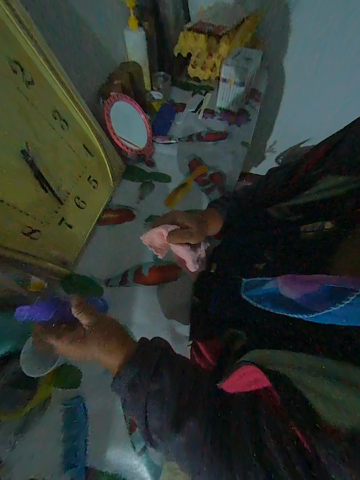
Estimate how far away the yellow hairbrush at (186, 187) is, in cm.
56.6
